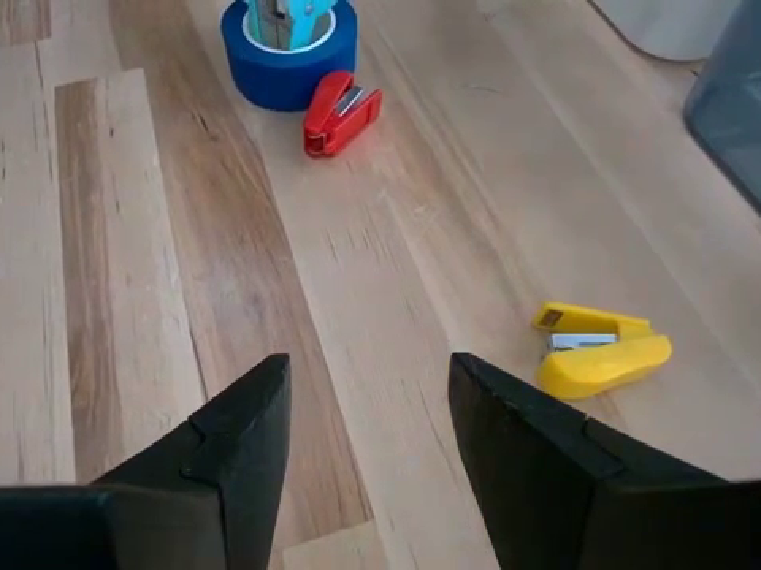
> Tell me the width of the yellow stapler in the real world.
Roughly 0.026 m.
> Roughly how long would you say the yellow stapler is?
Roughly 0.038 m at its longest.
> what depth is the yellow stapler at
0.160 m.
